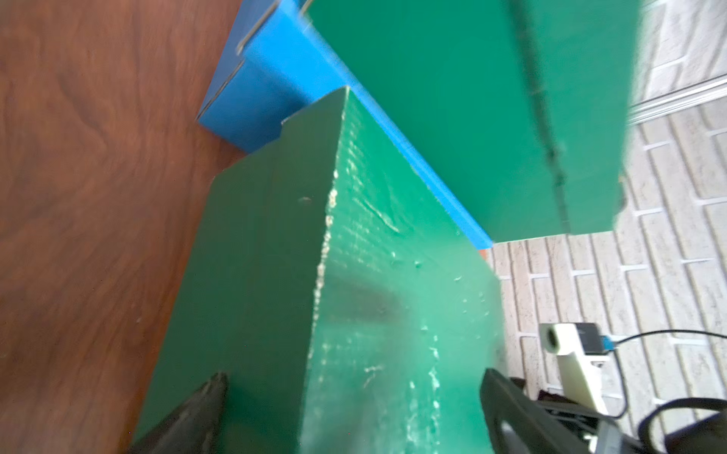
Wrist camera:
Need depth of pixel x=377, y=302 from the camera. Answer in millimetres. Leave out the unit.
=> 98
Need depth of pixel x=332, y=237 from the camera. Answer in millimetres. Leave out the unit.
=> 84
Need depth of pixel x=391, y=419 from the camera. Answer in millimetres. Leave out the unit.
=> 93
